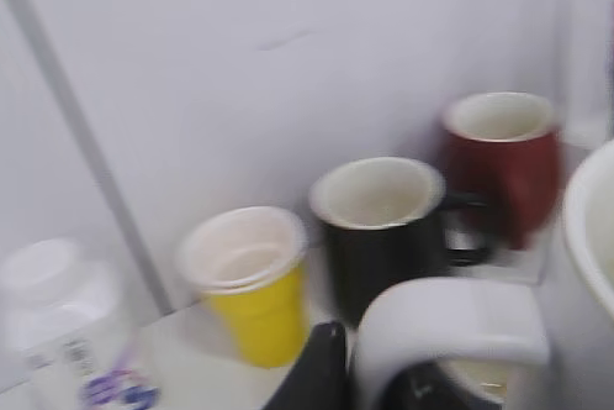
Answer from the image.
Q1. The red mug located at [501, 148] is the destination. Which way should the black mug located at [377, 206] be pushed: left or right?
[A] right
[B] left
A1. [A] right

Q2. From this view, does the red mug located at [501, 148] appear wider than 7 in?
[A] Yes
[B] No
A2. [B] No

